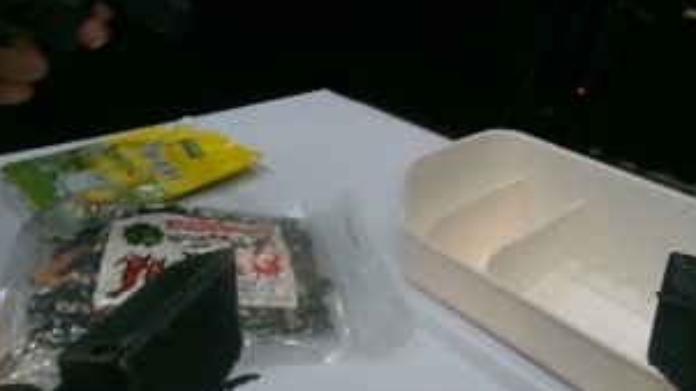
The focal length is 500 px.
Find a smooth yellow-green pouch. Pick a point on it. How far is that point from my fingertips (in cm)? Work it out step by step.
Where the fingertips would meet: pixel (434, 283), depth ≈ 11.2 cm
Smooth yellow-green pouch: pixel (130, 160), depth ≈ 47.4 cm
Ahead = object depth - fingertip depth = 47.4 - 11.2 = 36.2 cm
Right of the fingertips ≈ -25.9 cm
Down from the fingertips ≈ -9.4 cm
Total distance = √(ahead² + right² + down²) = √(36.2² + (-25.9)² + (-9.4)²) = 45.5 cm
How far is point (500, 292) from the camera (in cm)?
32.0
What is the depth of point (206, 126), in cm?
61.7
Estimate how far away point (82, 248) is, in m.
0.319
